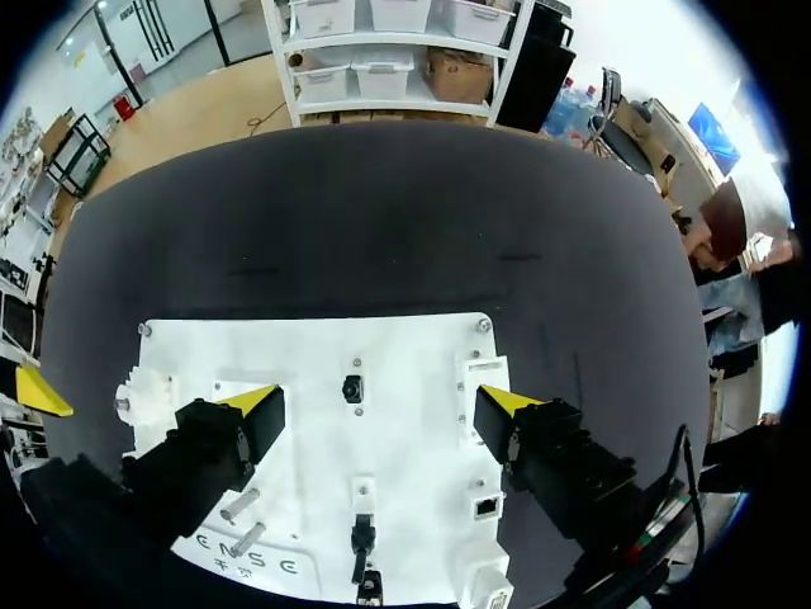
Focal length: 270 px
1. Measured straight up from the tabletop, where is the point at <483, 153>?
0.0 centimeters
